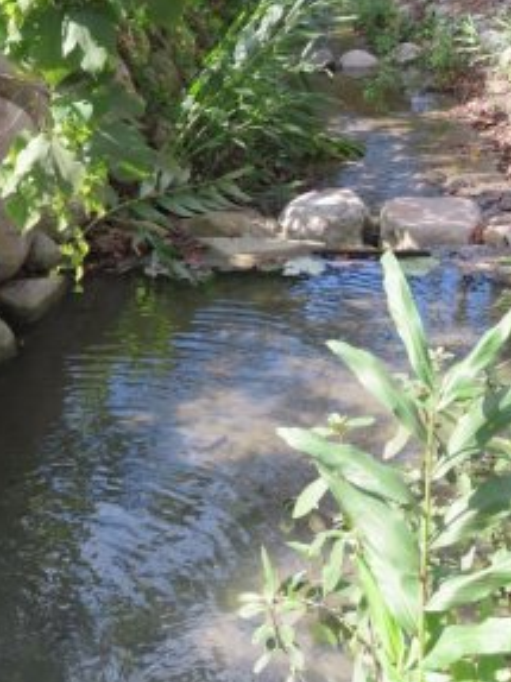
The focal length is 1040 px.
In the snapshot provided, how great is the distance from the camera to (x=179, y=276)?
16.0 feet

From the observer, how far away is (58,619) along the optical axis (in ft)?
9.07

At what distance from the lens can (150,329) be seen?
4.40 m

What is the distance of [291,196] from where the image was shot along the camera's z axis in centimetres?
592

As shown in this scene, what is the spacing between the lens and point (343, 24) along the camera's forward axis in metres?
11.0

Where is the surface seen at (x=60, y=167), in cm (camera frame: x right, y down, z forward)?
(-35, -31, 183)

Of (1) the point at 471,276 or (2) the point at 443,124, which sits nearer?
(1) the point at 471,276

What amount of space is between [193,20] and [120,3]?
608cm

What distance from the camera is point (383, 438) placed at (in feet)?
11.1

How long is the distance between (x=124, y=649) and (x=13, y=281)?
6.96 feet

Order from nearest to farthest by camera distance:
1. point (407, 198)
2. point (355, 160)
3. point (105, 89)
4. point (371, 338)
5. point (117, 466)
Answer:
point (105, 89) → point (117, 466) → point (371, 338) → point (407, 198) → point (355, 160)

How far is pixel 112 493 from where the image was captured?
10.7 ft

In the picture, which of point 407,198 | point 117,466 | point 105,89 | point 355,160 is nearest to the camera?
point 105,89

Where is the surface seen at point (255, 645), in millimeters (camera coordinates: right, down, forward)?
(2, 728, 2624)

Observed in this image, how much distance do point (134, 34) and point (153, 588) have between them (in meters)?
3.98

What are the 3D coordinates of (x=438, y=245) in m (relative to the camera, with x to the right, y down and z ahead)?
(0.89, -0.47, 5.03)

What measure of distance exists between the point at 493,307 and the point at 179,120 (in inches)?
89.6

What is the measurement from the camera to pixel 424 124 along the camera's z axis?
289 inches

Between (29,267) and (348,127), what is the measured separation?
140 inches

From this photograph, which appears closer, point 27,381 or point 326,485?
point 326,485

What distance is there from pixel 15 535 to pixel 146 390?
3.03 ft

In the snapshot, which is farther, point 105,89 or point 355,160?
point 355,160

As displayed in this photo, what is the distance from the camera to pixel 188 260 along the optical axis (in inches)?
198
